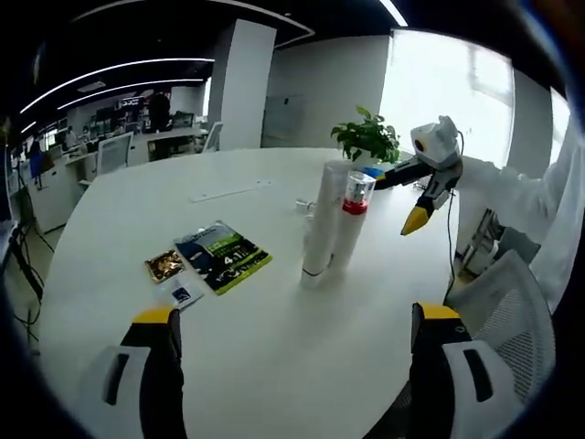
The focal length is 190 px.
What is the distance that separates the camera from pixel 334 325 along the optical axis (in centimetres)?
22.8

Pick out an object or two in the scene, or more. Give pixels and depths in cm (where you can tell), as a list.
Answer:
- white table (273, 365): 17.0 cm
- white tube (318, 221): 22.1 cm
- potted plant (369, 137): 88.8 cm
- white bottle (350, 224): 25.7 cm
- mesh chair (499, 311)
- green-black sachet (223, 256): 30.9 cm

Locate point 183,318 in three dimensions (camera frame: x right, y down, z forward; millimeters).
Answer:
(-146, 129, 196)

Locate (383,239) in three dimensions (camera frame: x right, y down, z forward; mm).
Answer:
(211, 47, 433)

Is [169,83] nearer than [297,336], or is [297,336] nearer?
[297,336]

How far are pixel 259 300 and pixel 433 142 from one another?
34.7 centimetres

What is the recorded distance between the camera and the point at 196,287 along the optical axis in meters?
0.24

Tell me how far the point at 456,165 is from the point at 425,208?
0.11 metres

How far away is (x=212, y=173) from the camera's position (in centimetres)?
67.0

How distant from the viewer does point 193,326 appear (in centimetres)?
19.0

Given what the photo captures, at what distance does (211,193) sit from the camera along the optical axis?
519 mm

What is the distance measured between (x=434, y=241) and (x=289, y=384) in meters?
0.52

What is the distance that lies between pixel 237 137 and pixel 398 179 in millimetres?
2802

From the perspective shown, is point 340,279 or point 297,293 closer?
point 297,293

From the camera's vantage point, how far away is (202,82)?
4261mm

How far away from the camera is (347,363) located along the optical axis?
178 millimetres

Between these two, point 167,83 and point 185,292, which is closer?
point 185,292

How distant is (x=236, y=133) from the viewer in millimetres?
2594
